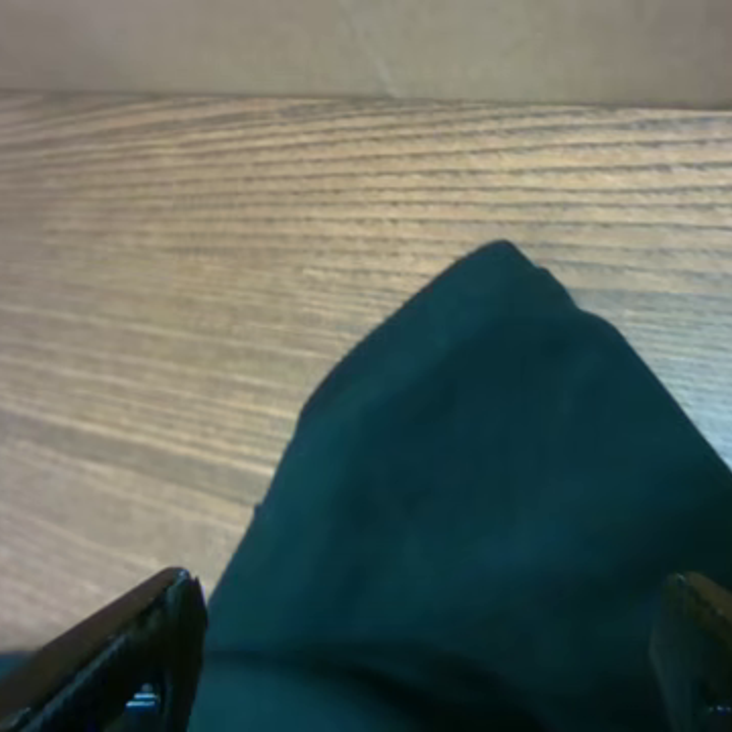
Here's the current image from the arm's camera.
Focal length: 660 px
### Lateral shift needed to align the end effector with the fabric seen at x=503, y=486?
Right by 22 mm.

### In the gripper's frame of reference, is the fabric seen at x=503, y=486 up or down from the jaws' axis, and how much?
Down by 45 mm.

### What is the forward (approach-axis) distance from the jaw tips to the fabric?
94 mm.

